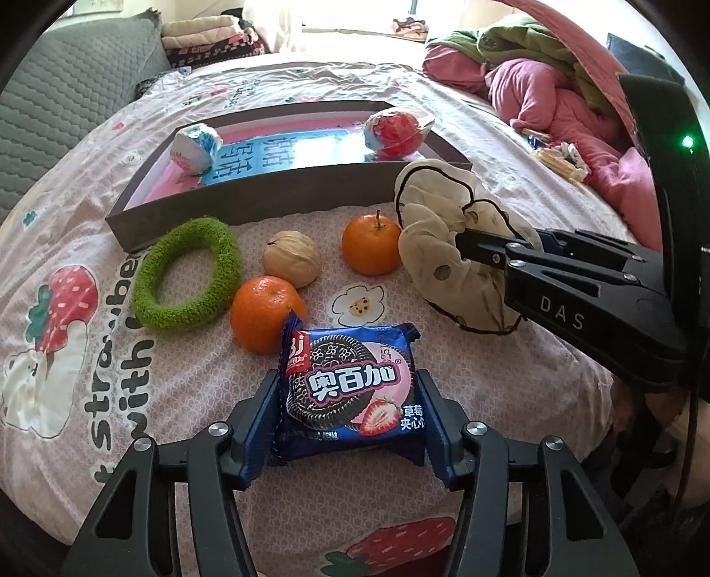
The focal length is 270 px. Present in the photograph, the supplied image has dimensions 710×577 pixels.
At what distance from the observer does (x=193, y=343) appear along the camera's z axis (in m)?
0.133

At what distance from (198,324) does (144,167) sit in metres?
0.213

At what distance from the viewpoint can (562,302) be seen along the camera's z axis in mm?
73

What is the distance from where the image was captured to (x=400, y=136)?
204 millimetres

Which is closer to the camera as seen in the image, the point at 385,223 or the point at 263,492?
the point at 263,492

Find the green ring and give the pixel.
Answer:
(187, 272)

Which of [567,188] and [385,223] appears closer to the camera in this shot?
[385,223]

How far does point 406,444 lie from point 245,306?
95 mm

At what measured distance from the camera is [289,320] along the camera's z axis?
0.405 feet

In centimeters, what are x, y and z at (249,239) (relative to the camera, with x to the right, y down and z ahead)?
(-6.8, -4.4, 17.2)

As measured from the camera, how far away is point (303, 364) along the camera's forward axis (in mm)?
105

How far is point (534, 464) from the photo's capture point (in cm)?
5.8

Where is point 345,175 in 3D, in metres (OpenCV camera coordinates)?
(-0.003, -0.091, 0.177)

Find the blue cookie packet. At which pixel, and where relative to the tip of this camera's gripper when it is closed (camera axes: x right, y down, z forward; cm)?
[351,391], offset (0.0, -0.2, -3.0)

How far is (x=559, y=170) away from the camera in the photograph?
33.4cm

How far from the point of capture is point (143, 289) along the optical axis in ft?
0.425

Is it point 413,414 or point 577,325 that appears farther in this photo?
point 413,414

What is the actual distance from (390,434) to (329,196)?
0.163 metres

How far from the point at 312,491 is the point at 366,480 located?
24 millimetres
